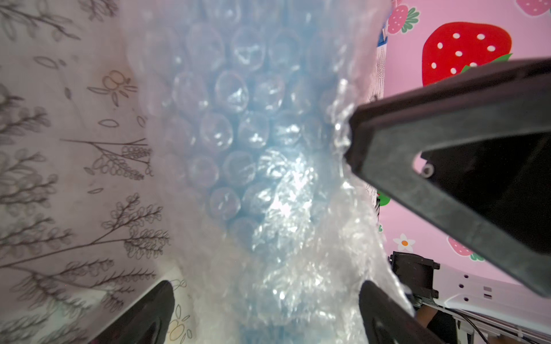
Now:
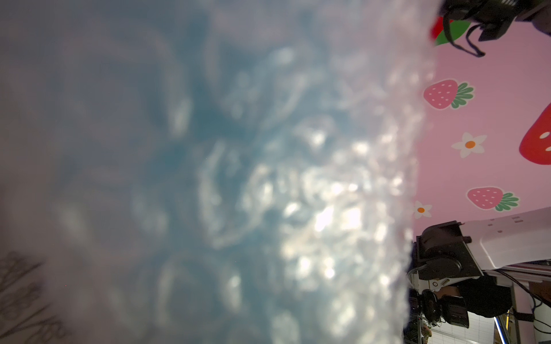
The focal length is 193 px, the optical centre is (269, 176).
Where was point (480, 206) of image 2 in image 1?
[457, 251]
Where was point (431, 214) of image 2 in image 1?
[412, 248]
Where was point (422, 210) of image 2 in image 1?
[405, 243]
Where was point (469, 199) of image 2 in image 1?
[448, 242]
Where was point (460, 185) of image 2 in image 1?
hidden
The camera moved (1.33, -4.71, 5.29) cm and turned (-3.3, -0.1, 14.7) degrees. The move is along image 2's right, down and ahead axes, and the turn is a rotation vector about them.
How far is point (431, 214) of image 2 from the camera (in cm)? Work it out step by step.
Match in image 1: (412, 248)
Lens distortion: small
Without the rotation = (412, 248) rotated by (3.3, 0.1, -14.7) degrees = (423, 198)
Disparity in y = 198 - 214 = -16 px
Pixels from centre = 198 - 176 = 22 px
Depth = (focal length * move down - pixels from centre * move ahead) / disparity = (193 * (-4.71) - 22 * 5.29) / (-16) = (-909.03 - 116.38) / (-16) = -1025.41 / (-16) = 64.1 cm
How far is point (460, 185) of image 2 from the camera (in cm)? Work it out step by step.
Match in image 1: hidden, so can't triangulate
Depth ~ 56.9 cm
